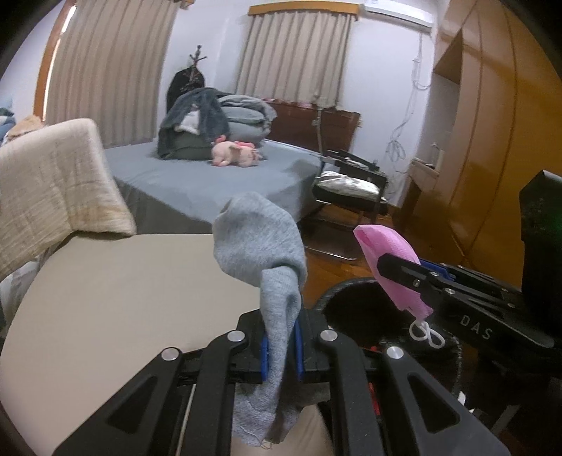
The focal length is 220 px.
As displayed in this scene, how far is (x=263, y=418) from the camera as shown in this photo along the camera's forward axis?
0.071 meters

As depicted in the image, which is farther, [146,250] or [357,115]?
[357,115]

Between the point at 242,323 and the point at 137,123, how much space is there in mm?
2792

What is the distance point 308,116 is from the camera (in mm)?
2232

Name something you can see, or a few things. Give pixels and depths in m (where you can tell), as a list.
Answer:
- mask (387, 241): 0.151 m
- beige table (122, 287): 0.307 m
- wooden wardrobe (491, 140)
- grey sock (262, 246): 0.113 m
- open black trash bin (351, 298): 0.418 m

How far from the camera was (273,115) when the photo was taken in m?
1.428

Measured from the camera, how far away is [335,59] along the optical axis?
1.761m

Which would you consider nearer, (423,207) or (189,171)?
(189,171)

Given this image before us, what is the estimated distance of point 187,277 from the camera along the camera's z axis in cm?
37.2

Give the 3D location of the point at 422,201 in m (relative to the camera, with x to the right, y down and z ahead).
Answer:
(0.999, -0.269, 1.267)

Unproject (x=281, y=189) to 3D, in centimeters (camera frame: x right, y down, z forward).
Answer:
(0.2, -25.9, 110.6)

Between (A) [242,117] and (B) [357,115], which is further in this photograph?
(B) [357,115]

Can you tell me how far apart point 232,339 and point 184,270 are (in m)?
0.352

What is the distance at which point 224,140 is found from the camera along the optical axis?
1.235m

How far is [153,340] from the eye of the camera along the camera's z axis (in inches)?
9.82

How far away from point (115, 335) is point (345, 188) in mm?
1230

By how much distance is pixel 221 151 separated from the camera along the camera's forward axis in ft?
3.909

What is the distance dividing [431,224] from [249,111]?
4.496 feet
